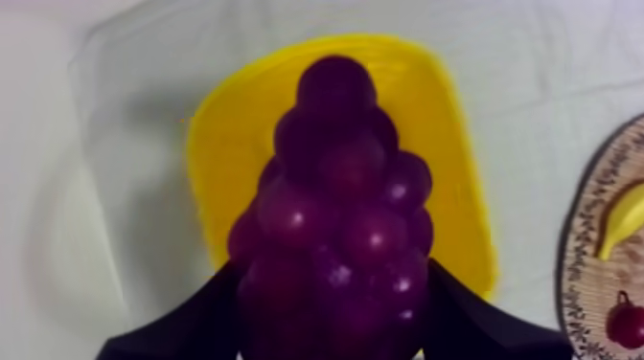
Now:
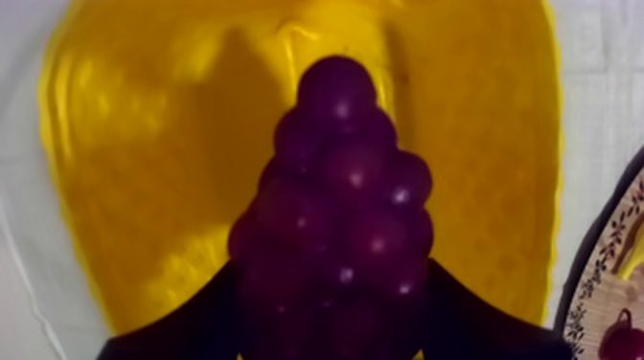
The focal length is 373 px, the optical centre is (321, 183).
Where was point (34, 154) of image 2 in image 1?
[144, 211]
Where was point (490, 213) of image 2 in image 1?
[451, 202]
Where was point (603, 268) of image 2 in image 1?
[583, 253]
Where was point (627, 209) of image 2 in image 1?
[590, 201]
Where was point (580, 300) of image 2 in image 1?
[570, 282]
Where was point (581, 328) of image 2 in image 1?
[580, 309]
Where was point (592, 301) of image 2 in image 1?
[583, 283]
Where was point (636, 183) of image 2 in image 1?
[593, 180]
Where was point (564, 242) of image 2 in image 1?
[543, 236]
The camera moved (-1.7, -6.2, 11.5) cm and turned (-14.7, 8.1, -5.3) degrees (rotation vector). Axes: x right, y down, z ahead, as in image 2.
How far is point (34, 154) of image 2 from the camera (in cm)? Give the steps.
Match in image 1: (144, 211)
Lens distortion: too large to triangulate
Depth by eye ~ 23.8 cm
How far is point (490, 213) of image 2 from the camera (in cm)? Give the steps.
Match in image 1: (451, 202)
Lens distortion: too large to triangulate
Depth by eye ~ 15.9 cm
